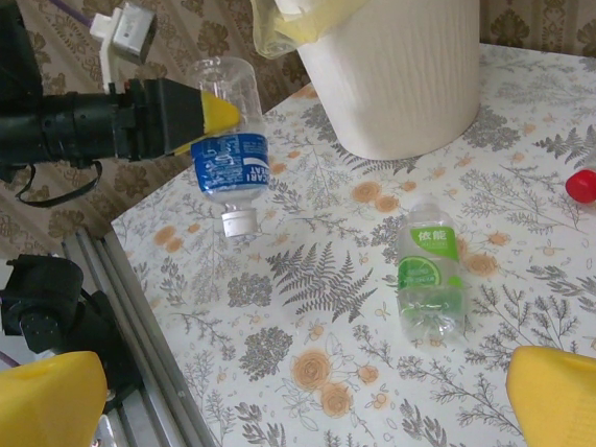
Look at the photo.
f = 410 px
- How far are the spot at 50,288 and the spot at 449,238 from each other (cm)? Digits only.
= 41.5
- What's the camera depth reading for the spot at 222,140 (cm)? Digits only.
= 35.3
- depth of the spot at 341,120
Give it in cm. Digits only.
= 56.8
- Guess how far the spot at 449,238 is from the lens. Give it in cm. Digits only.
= 39.2
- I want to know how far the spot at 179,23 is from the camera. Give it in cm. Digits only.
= 72.2
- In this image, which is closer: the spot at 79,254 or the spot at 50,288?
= spot at 50,288
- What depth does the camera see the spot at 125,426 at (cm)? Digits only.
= 44.3
